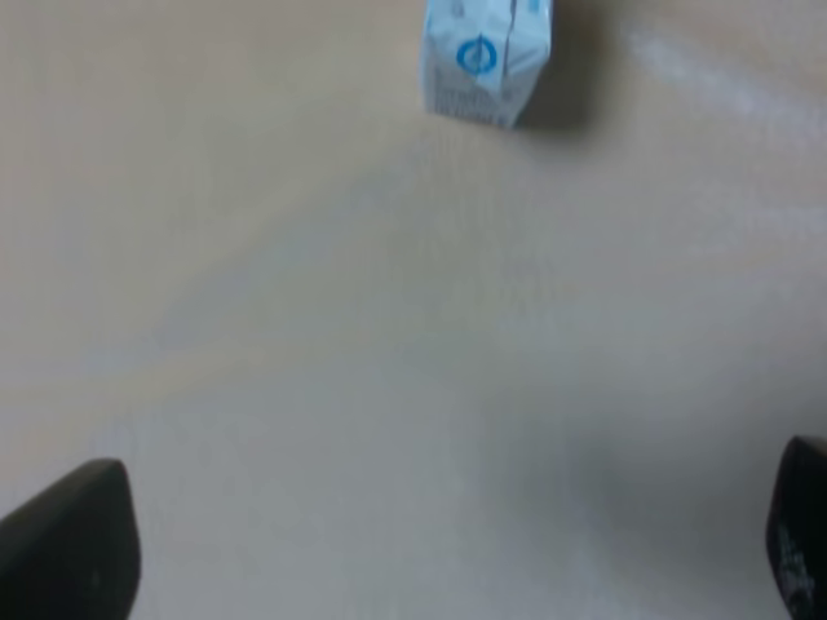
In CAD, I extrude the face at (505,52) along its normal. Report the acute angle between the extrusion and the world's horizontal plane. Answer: 37°.
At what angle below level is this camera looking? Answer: 87°.
